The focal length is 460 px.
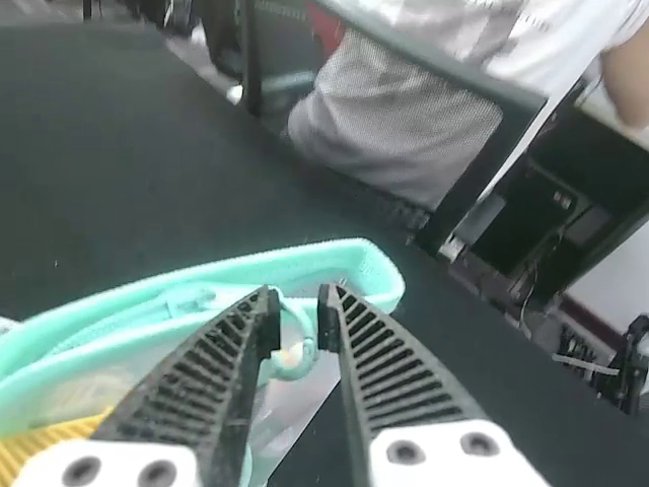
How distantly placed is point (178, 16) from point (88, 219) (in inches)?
62.41

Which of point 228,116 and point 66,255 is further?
point 228,116

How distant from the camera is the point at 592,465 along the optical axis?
409 mm

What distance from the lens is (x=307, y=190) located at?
54.8 cm

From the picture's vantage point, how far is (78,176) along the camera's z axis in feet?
1.45

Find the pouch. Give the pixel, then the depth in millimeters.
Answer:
[132, 309], 130 millimeters

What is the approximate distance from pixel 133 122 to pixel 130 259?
21.1 centimetres

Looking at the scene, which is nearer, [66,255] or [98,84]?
[66,255]

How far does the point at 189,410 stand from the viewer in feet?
0.28

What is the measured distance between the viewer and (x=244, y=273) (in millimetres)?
153

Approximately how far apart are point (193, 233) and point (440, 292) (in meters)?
0.27

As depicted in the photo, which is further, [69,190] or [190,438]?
[69,190]

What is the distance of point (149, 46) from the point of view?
0.67m

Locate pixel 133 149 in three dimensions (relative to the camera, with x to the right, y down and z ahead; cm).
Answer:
(-19.8, -9.3, 49.5)

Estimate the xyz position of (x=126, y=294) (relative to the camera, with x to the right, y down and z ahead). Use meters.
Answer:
(-0.054, 0.016, 0.130)

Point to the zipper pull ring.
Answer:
(295, 350)

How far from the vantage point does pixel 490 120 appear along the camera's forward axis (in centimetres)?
59.3

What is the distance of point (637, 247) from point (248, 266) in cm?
170.7

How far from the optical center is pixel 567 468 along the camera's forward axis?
0.40 metres
